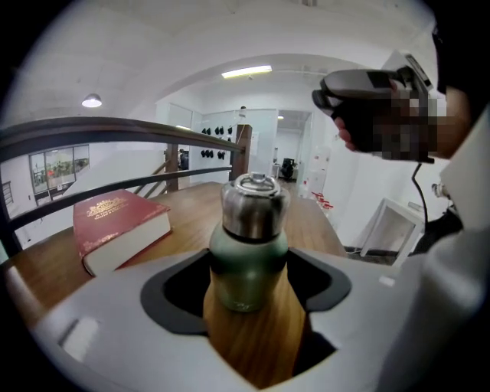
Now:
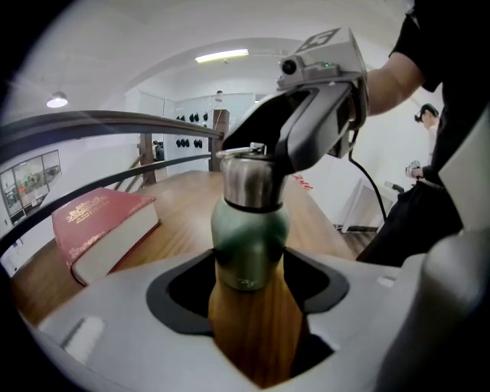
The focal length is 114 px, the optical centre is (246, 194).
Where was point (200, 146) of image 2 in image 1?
[222, 158]
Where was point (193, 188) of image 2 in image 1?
[209, 200]
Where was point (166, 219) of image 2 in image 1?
[178, 228]
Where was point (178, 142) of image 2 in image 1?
[203, 152]
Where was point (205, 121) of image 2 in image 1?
[229, 134]
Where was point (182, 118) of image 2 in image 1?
[208, 130]
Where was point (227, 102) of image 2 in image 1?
[250, 118]
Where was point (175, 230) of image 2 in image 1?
[185, 239]
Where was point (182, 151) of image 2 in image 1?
[206, 162]
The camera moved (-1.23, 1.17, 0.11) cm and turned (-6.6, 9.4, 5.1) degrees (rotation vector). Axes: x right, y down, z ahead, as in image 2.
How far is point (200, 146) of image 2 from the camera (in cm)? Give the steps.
Match in image 1: (222, 158)
Lens distortion: small
With the camera's turn undone = (222, 158) rotated by (6.6, -9.4, -5.1) degrees = (196, 144)
Disparity in x = 196 - 200 = -4 px, too small to triangulate
Depth ≈ 324.1 cm
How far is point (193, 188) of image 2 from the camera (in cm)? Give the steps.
Match in image 1: (209, 200)
Lens distortion: small
With the camera's turn undone = (209, 200) rotated by (6.6, -9.4, -5.1) degrees = (187, 191)
Disparity in x = 187 - 193 = -6 px, too small to triangulate
Depth ≈ 37.3 cm
